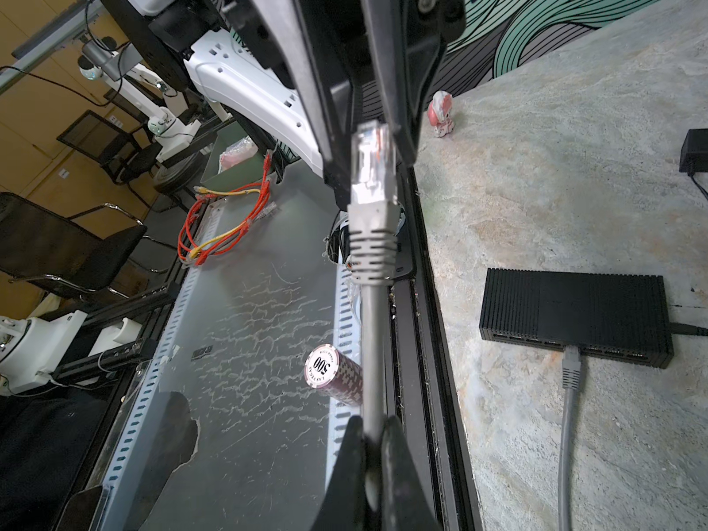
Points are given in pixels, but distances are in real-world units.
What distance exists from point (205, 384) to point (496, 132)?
0.57 meters

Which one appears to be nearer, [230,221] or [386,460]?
[386,460]

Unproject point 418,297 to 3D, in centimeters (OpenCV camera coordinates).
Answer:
(8.1, 3.6, 36.5)

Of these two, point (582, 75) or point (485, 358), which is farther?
point (582, 75)

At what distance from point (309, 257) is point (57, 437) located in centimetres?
67.7

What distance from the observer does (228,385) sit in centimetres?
43.6

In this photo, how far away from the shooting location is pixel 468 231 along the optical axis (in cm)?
38.0

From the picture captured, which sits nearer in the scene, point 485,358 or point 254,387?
point 485,358

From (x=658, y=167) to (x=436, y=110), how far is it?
28.9cm

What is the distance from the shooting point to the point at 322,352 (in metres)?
0.30

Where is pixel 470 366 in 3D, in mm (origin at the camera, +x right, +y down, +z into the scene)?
(118, 95, 296)

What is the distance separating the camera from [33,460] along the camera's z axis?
2.141 ft

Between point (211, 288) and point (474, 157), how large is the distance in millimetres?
515

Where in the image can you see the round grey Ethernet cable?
(370,344)

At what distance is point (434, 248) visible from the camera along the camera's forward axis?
39.1 centimetres

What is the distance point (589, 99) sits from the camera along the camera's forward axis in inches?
15.66

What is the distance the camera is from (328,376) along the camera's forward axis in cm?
28.3

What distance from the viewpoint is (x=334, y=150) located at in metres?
0.08

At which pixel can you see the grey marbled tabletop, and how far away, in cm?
(580,482), 21.5 cm
